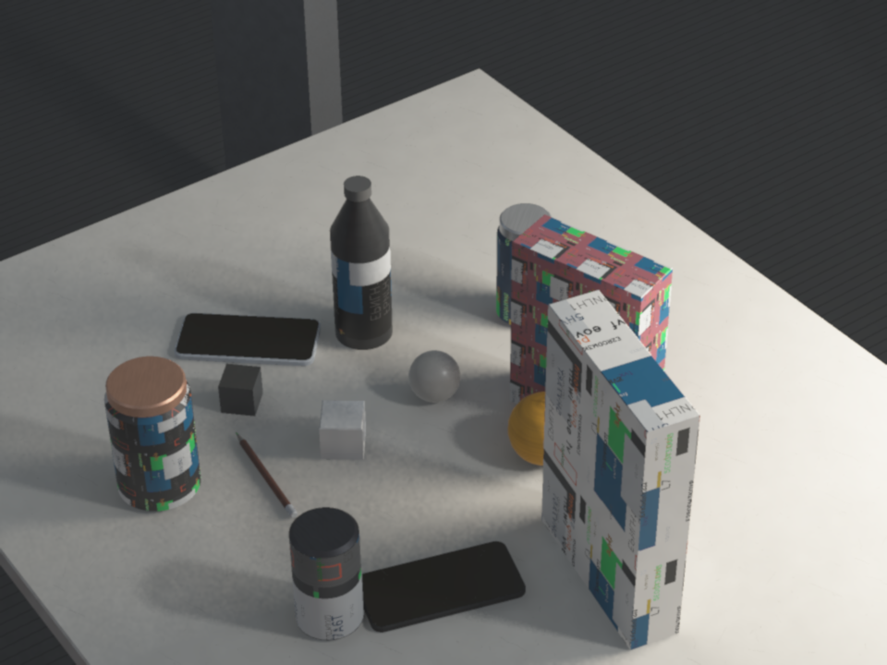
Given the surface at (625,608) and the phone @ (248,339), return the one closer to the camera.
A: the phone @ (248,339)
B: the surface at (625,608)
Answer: B
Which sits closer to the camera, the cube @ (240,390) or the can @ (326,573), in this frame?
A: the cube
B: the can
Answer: B
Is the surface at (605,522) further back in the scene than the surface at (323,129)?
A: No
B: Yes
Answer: A
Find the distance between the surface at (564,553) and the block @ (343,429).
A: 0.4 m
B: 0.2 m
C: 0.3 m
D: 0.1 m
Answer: C
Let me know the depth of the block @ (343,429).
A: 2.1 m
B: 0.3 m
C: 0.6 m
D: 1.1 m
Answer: A
